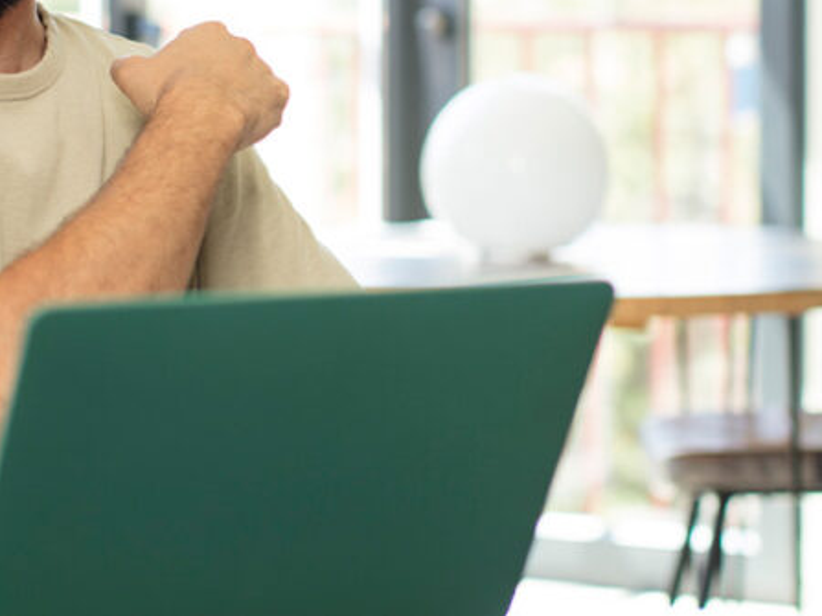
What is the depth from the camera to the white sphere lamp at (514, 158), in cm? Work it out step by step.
Edge pixels: (419, 170), (609, 170)
Actual size across the view ≈ 25.0 cm
Size in the image = 609 − 419 = 190 px
Focal length ≈ 2100 px
Distance from the camera = focal length × actual size / size in the image = 2100 × 25.0 / 190 = 276.3 cm
